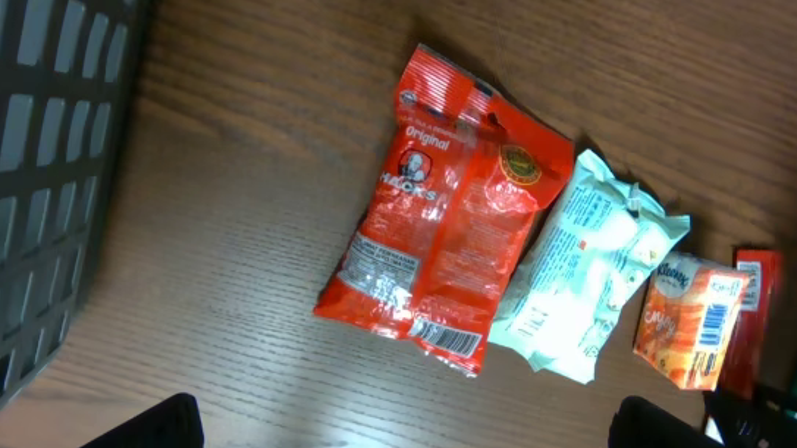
Which is positioned farther from the gripper's fingertips, the red snack bag at (479,163) or the small orange box at (697,288)?
=> The small orange box
For moving the red snack packet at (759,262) to the red snack bag at (479,163), state the direction in the image: up or down.
=> Up
Quick check: is the end effector to the right of the red snack packet? Answer yes or no.
=> No
Will the fingertips stop short of the red snack packet if the gripper is pushed forward 40 cm? Answer yes or no.
=> No
